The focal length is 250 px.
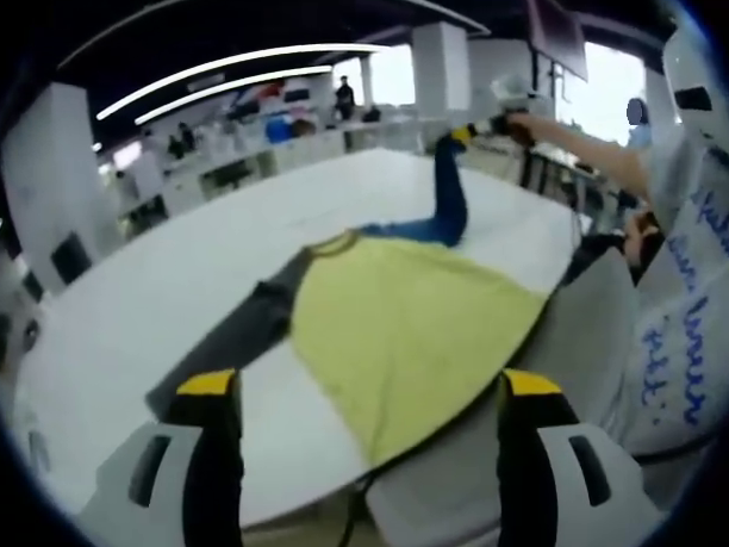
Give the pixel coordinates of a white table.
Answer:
[134,311]

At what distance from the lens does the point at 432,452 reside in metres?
0.223

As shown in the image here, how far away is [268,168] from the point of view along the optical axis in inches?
99.09

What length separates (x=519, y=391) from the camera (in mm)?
81

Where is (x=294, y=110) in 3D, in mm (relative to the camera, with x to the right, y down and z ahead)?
(-1604, -3709, 4758)

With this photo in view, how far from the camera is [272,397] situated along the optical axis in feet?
0.957

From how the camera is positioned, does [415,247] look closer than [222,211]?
Yes

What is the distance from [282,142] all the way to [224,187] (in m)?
1.300

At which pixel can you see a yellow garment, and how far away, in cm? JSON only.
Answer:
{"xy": [412, 329], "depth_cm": 36.2}

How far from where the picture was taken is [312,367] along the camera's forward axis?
0.325m

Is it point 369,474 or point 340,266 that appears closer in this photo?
point 369,474

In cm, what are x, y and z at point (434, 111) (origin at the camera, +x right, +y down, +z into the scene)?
(126.8, -295.6, 382.4)

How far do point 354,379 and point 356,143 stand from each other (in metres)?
3.282

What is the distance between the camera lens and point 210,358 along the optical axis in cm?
33.8

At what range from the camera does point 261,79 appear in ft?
14.471

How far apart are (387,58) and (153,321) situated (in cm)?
613.5

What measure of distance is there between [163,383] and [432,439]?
16.38 inches

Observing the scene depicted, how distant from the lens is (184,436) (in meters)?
0.230

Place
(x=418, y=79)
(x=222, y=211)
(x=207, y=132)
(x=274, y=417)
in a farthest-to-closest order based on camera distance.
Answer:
(x=207, y=132) > (x=418, y=79) > (x=222, y=211) > (x=274, y=417)
